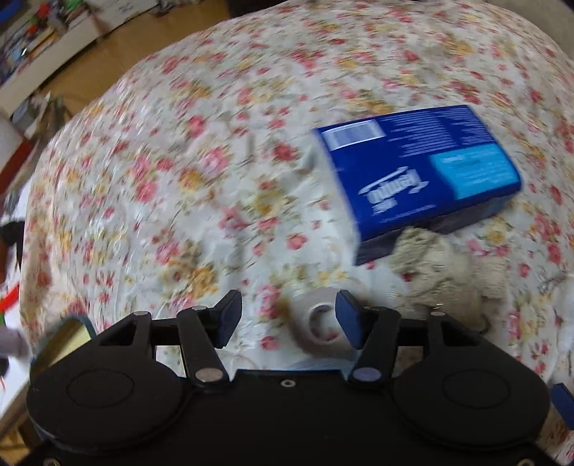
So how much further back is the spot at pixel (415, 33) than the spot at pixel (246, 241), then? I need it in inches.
Approx. 3.4 inches.
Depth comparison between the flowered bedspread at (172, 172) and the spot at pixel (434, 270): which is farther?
The flowered bedspread at (172, 172).
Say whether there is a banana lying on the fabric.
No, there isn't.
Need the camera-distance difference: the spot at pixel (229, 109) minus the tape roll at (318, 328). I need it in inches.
Approx. 3.3 inches.
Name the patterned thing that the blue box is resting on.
A floral cloth
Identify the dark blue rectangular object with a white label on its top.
A box
